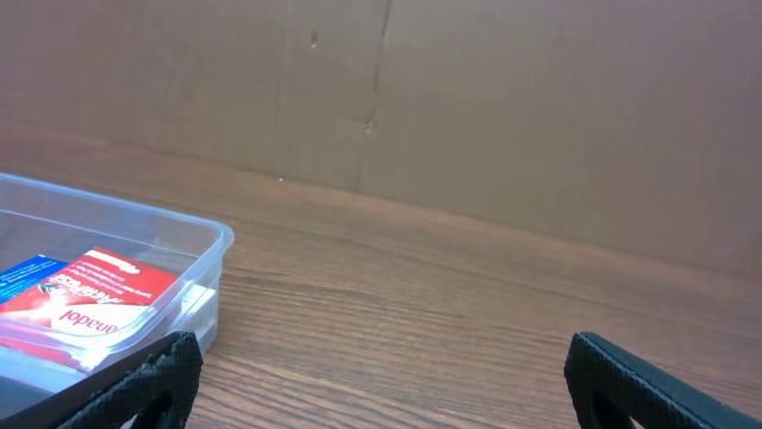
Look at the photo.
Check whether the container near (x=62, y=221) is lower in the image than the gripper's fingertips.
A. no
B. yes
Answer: A.
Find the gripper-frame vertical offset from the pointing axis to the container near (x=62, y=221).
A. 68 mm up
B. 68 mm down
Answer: B.
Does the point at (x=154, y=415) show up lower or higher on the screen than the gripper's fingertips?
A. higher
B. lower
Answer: B.
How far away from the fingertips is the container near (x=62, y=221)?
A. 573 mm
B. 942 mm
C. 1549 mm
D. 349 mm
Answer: D.
